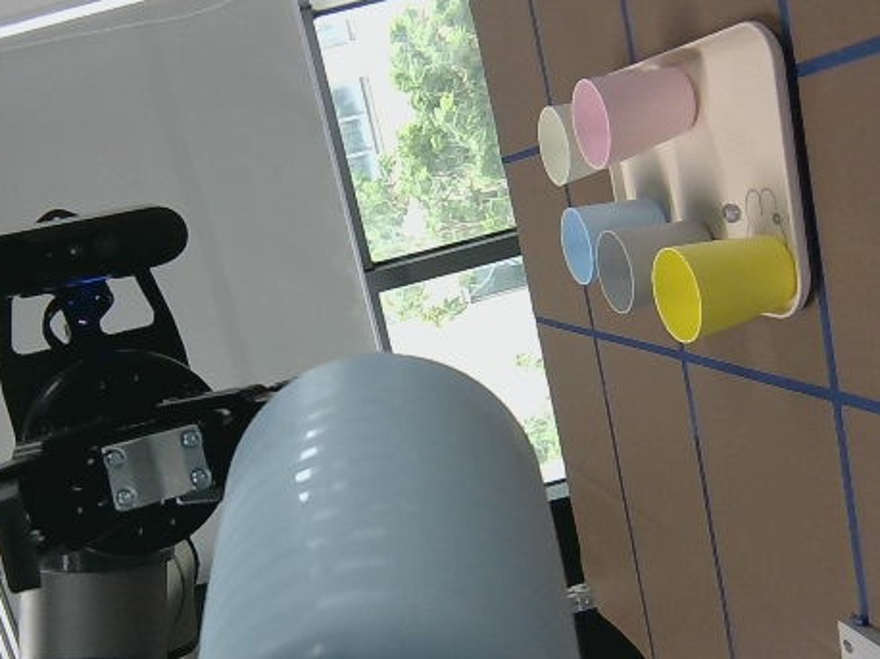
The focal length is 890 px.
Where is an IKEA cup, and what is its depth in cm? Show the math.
Location: (711, 285)
Edge pixels: (711, 242), (739, 324)
Size in the image = sqrt((739 - 711)^2 + (324 - 242)^2) = 87 px
Real size ≈ 6.5 cm
Distance = focal length * real size / size in the image = 890 * 6.5 / 87 = 66.5 cm
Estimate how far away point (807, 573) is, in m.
0.78
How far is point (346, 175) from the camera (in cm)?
206.1
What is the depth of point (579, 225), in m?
0.88
